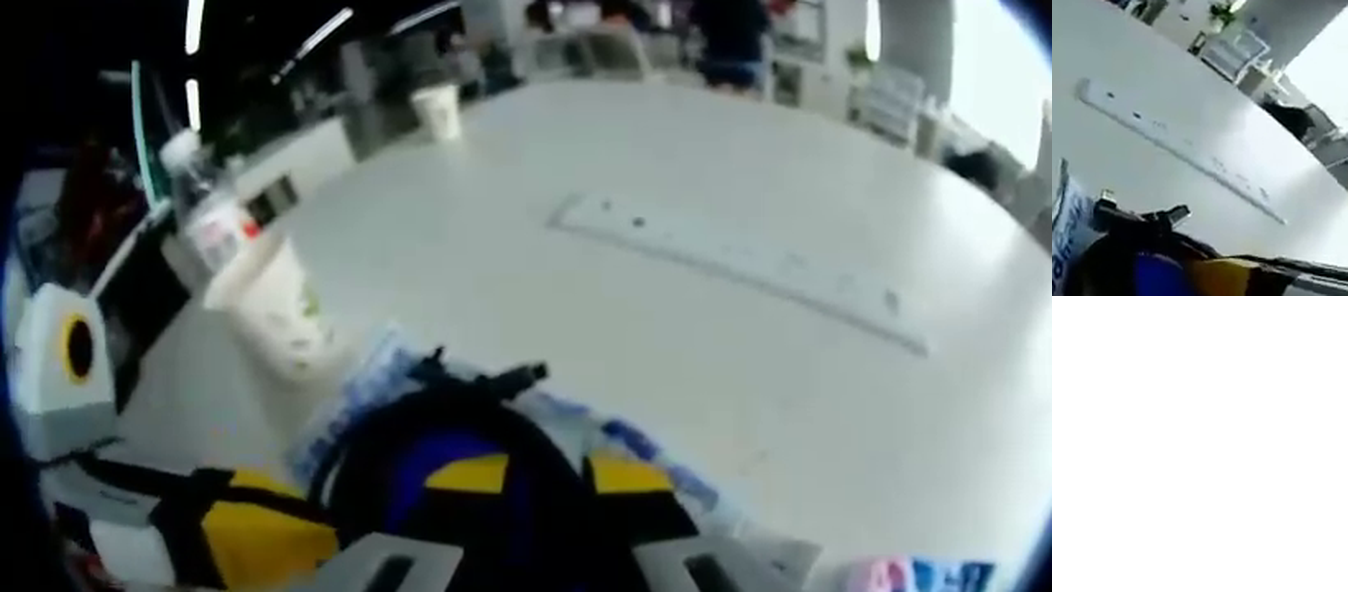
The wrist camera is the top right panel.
Which one is farther, camera-wise: the surface at (1153, 176) or the surface at (1283, 115)? Tell me briefly.
That would be the surface at (1283, 115).
What's the extra depth of the surface at (1162, 15) beyond the surface at (1095, 84)? Tell me briefly.
Looks like 8.1 feet.
what is distance between the surface at (1322, 240) and the surface at (1275, 50)
Tell me briefly.
It comes to 15.0 feet.
the depth at the surface at (1275, 50)? Tell me briefly.
That's 15.3 feet.
